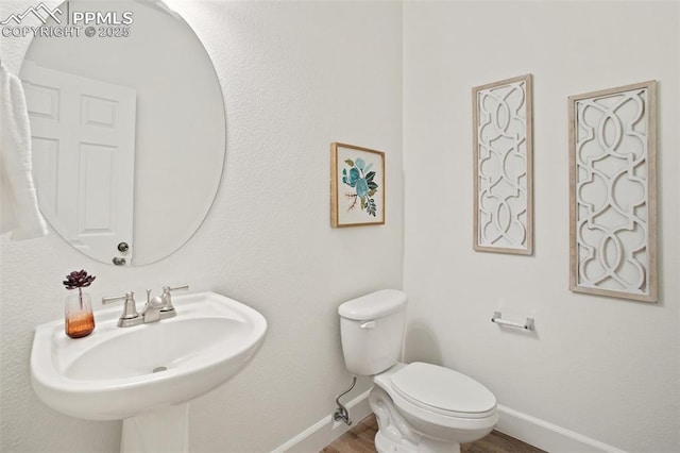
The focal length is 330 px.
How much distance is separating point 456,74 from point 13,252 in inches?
80.8

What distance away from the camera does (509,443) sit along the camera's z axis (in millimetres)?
1681

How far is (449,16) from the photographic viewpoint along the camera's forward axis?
192 centimetres

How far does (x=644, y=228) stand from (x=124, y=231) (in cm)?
196

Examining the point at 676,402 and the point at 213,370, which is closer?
the point at 213,370

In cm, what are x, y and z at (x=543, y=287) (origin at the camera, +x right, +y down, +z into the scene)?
(100, 30, 164)

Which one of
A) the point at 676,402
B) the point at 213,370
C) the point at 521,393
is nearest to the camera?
the point at 213,370

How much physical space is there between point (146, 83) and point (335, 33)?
0.99m

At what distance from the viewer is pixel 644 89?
1.39 meters

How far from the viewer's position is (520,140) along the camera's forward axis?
169 centimetres

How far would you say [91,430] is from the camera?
36.8 inches

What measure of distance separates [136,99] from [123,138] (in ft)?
0.44

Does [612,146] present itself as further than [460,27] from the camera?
No

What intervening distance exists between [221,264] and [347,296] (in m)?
0.74

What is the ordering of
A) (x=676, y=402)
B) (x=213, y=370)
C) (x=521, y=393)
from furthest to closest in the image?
(x=521, y=393) → (x=676, y=402) → (x=213, y=370)

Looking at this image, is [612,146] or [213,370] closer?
[213,370]

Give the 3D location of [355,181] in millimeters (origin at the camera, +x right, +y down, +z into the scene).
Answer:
(81, -237, 1757)

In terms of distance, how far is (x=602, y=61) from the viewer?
1483mm

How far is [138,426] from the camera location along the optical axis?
2.79ft

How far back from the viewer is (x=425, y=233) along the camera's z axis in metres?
2.04

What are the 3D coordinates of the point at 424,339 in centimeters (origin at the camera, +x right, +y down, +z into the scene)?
(52, 70, 206)

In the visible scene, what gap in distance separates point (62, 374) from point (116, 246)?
1.30ft

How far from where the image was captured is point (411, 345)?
83.4 inches
